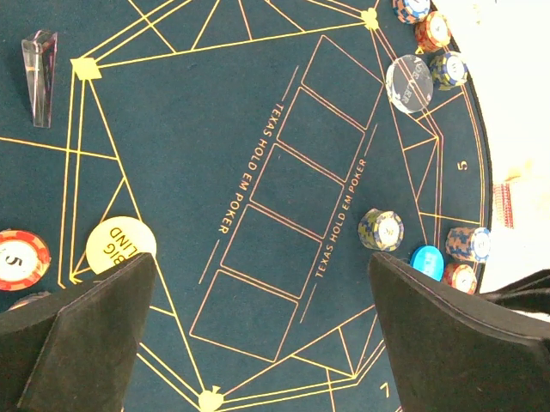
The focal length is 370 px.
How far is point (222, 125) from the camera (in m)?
0.321
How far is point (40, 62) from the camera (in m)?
0.218
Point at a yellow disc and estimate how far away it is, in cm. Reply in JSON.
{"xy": [121, 245], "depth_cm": 28.0}
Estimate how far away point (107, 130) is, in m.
0.281
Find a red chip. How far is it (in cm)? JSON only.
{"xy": [12, 259], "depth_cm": 24.2}
